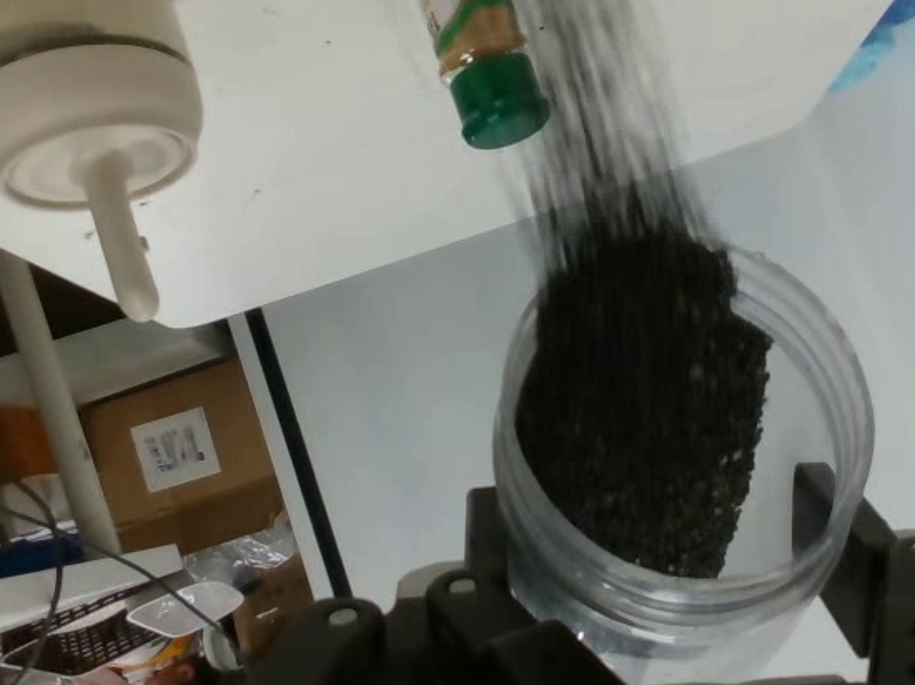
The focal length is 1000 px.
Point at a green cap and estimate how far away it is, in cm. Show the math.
Location: (498, 97)
Edges: (489, 59), (512, 144)
Size in the image = sqrt((512 - 489)**2 + (144 - 59)**2) = 88 px
Physical size ~ 3.5 cm
Distance from the camera = focal length * physical size / size in the image = 1000 * 3.5 / 88 = 39.8 cm
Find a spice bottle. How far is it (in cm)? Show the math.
Location: (479, 42)
Edges: (444, 79), (522, 51)
Size in the image = sqrt((522 - 444)**2 + (79 - 51)**2) = 83 px
Physical size ~ 3.2 cm
Distance from the camera = focal length * physical size / size in the image = 1000 * 3.2 / 83 = 38.6 cm
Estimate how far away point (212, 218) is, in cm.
66.7
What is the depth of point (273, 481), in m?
1.397
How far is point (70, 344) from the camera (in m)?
1.295
